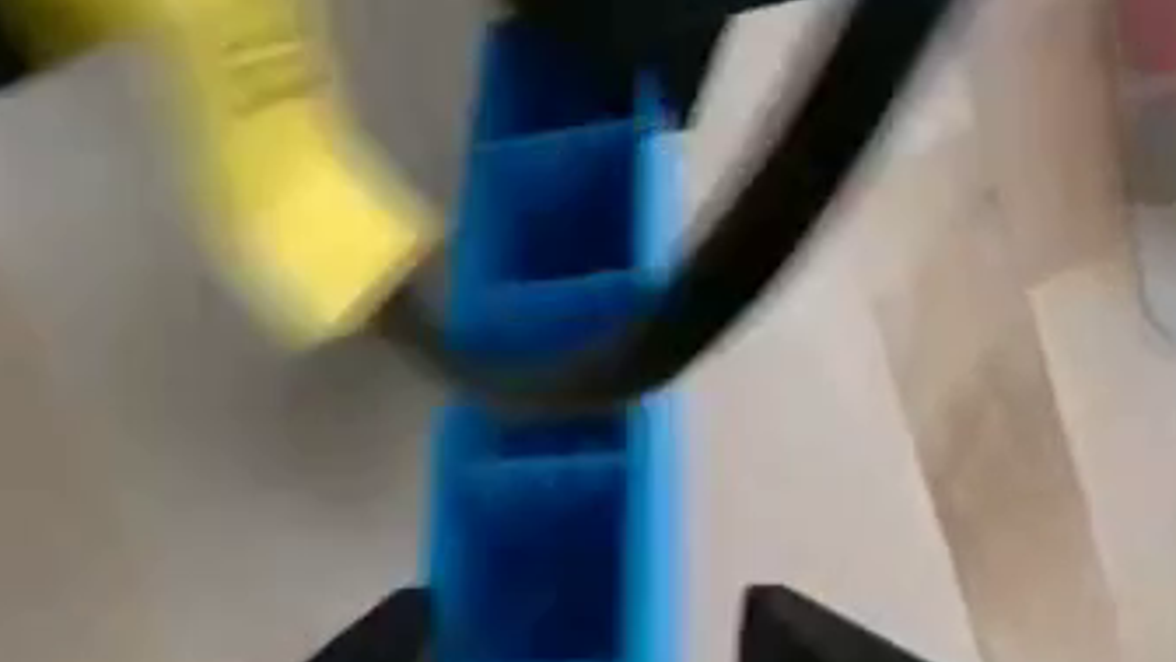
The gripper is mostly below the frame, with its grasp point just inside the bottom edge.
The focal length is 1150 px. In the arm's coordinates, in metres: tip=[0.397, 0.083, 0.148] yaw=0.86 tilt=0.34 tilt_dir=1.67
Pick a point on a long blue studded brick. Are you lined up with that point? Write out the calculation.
Long blue studded brick: at (558, 488)
Where the gripper would land: (382, 455)
Error right in the image: about 0.010 m
Error up in the image: about 0.006 m (measured parallel to the ground, though from here the point appears below the landing spot)
Image right, in the arm's axes = (cos(yaw), sin(yaw)) = (cos(0.86), sin(0.86)) = (0.652, 0.758)
Image up, in the arm's axes = (-sin(yaw), cos(yaw)) = (-0.758, 0.652)
Move = error right * image right + error up * image up = 0.010 * (0.652, 0.758) + 0.006 * (-0.758, 0.652) = (0.002, 0.011) m
New position = tip + move = (0.397, 0.083) + (0.002, 0.011) = (0.399, 0.094) m
Distance to move = sqrt(0.002^2 + 0.011^2) = 0.011 m
Lined up (within 0.02 m)? 0.011 < 0.02, so yes
